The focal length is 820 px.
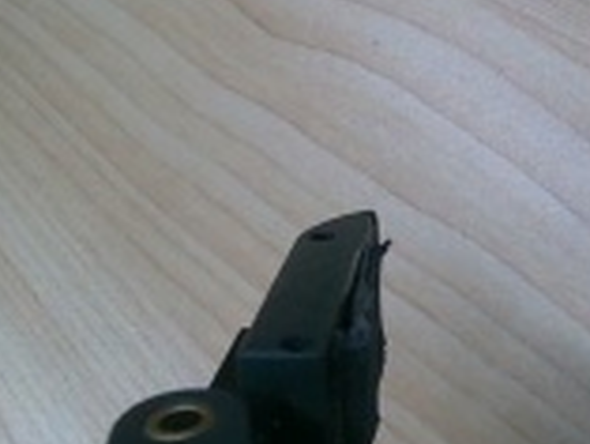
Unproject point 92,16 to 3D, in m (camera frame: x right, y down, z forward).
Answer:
(-0.045, -0.047, 0.201)

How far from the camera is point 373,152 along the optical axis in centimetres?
15.7

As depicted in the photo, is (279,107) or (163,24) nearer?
(279,107)

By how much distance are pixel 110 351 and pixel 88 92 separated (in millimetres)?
62

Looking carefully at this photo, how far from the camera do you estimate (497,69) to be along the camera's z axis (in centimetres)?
15.7

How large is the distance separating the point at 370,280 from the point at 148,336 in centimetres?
7.2

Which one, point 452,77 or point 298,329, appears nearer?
point 298,329

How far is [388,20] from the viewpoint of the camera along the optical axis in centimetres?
17.2

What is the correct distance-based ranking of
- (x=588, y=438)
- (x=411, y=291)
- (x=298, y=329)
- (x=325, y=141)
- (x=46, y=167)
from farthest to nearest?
(x=46, y=167)
(x=325, y=141)
(x=411, y=291)
(x=588, y=438)
(x=298, y=329)

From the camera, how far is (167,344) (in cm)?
15.2

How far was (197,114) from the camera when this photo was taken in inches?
6.93

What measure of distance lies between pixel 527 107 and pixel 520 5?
0.03m

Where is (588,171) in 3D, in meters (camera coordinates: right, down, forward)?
(0.053, -0.009, 0.140)

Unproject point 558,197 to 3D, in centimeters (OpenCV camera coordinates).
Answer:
(4.7, -0.4, 14.0)

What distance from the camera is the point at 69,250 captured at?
0.17 metres

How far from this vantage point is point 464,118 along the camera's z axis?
0.15 meters

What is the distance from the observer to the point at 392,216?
14.9 centimetres

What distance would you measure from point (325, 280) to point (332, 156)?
0.08m

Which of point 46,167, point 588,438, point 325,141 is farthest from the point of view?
point 46,167

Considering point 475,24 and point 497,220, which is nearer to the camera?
point 497,220

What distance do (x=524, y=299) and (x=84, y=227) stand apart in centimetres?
8.8

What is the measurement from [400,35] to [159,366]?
80mm

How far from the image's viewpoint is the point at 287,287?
0.08 meters
